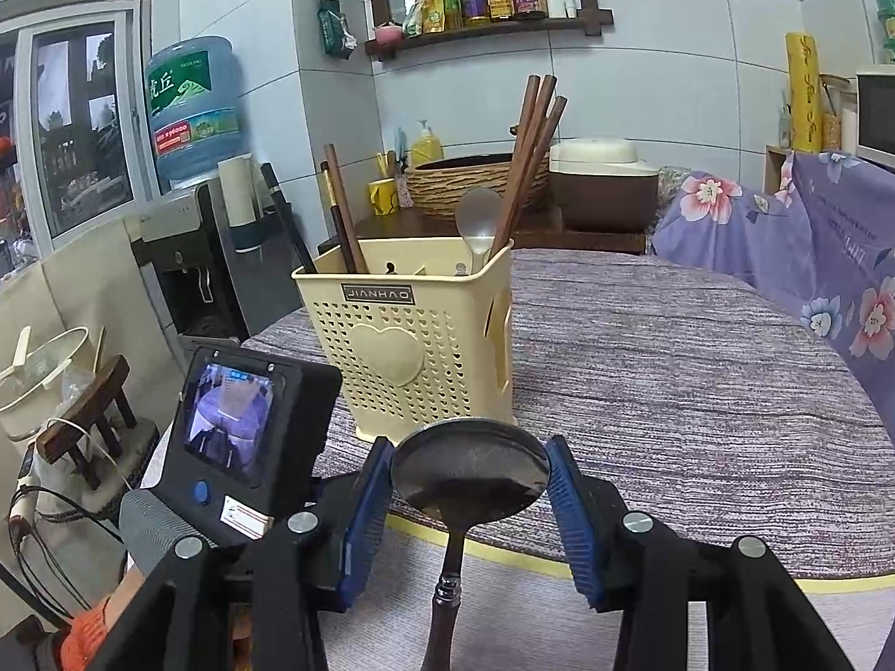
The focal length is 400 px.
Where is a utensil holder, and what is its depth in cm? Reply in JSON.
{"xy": [420, 339], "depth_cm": 24.2}
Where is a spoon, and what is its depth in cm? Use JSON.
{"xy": [477, 216], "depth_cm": 25.0}
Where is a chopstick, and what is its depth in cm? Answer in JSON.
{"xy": [329, 148], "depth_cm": 28.1}
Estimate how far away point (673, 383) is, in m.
0.339
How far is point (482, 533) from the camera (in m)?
0.241
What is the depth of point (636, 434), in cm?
29.6
